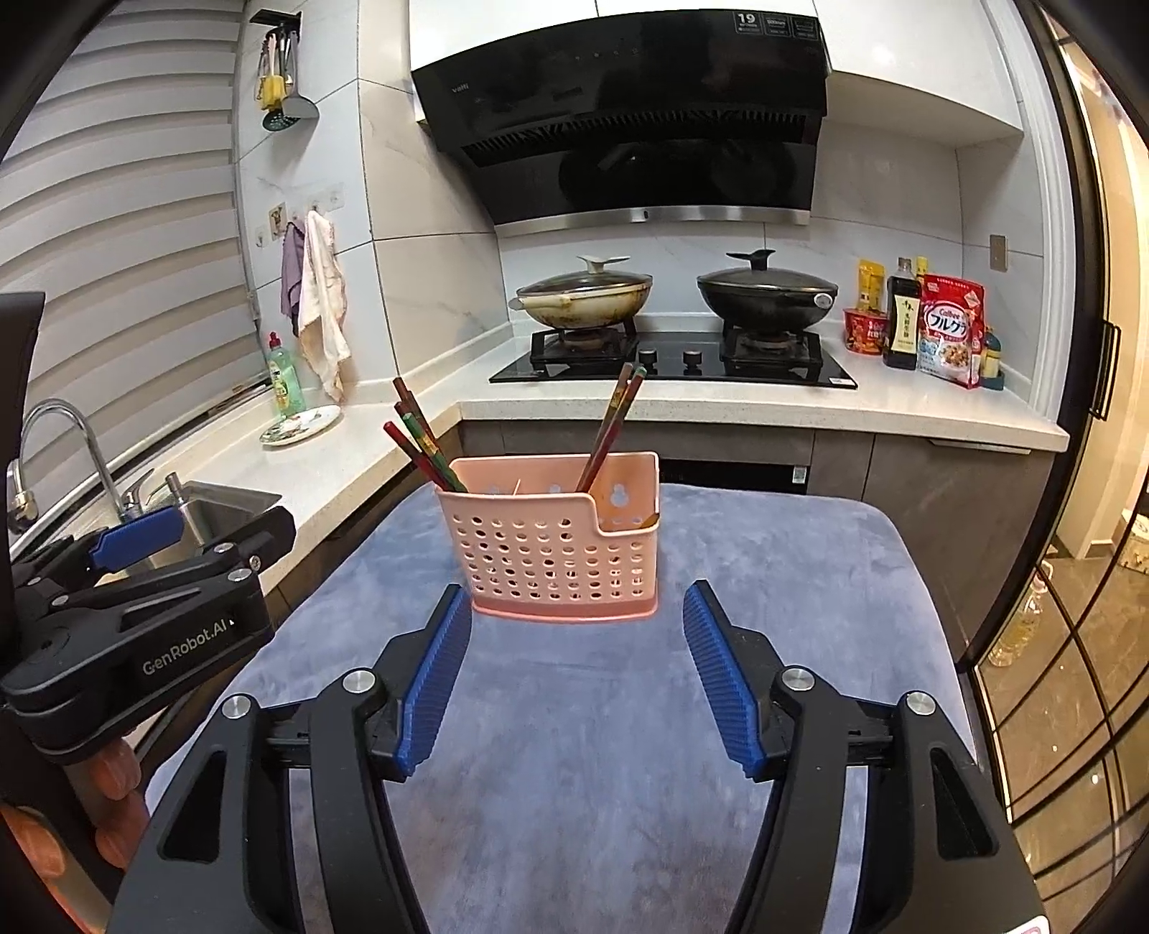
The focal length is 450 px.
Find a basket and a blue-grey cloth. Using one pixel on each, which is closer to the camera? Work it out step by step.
Basket: pixel (544, 552), depth ≈ 37.4 cm
Blue-grey cloth: pixel (580, 796), depth ≈ 25.9 cm
Compare the depths: 25.9 < 37.4
Closer: blue-grey cloth
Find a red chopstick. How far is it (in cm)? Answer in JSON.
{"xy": [393, 429], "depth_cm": 31.1}
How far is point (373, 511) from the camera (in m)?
0.642
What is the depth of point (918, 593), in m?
0.364
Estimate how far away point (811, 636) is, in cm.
35.4
